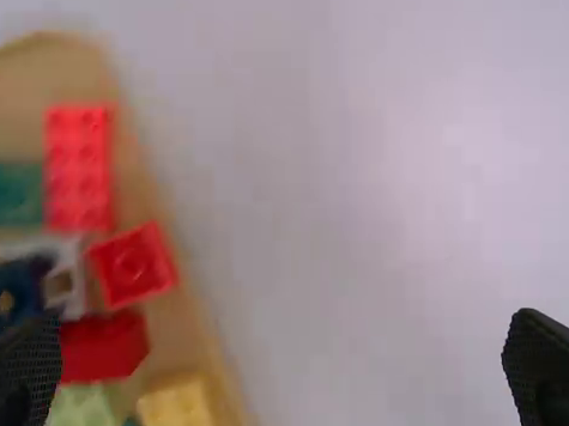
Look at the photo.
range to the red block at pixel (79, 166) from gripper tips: 171 mm.
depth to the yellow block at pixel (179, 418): 221 mm.
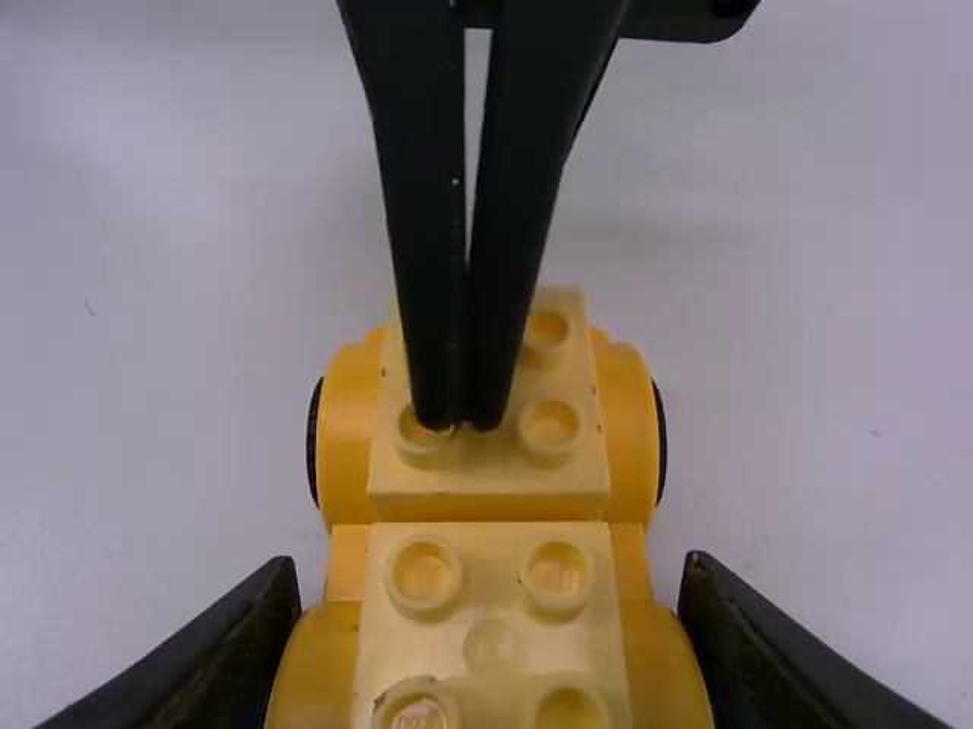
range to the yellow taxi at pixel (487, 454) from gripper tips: 28 mm.
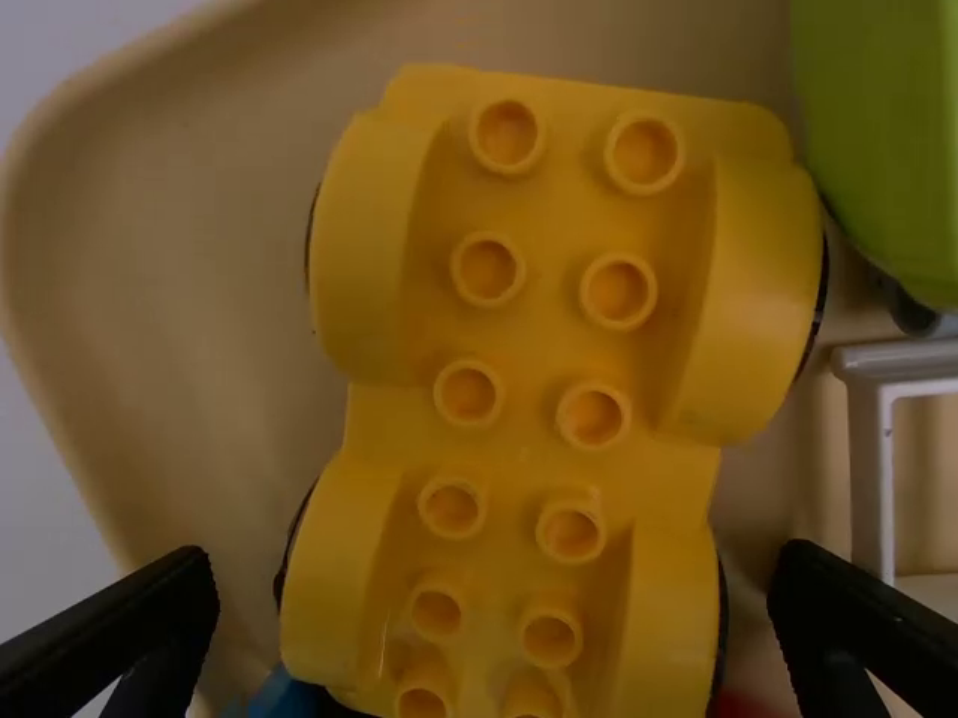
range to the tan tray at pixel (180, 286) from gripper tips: 74 mm.
